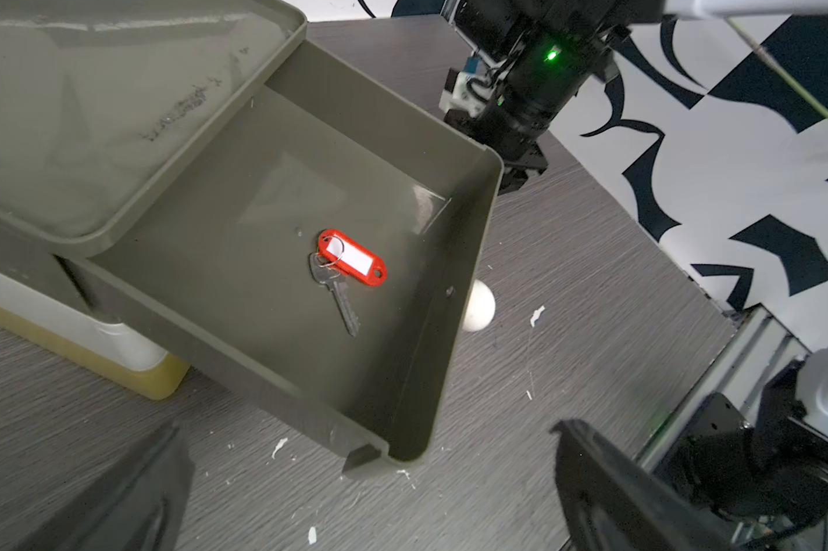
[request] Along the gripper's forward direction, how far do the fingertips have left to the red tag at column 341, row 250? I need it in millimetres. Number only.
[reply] 147
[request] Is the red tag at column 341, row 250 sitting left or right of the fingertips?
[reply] left
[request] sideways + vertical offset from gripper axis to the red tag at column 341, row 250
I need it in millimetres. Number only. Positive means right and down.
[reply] (-15, 35)
